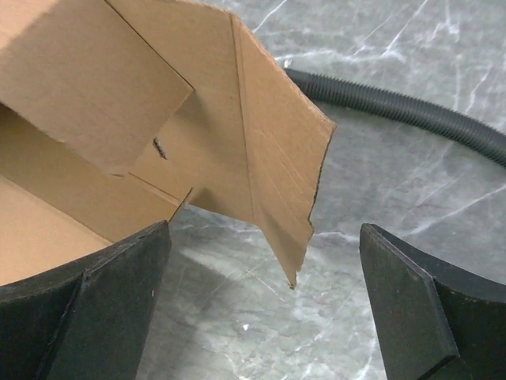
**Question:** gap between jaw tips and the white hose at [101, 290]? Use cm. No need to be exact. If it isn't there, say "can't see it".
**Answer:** can't see it

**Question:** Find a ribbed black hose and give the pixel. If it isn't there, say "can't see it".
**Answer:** [451, 131]

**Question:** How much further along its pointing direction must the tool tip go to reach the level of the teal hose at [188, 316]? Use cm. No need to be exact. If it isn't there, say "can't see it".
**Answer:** can't see it

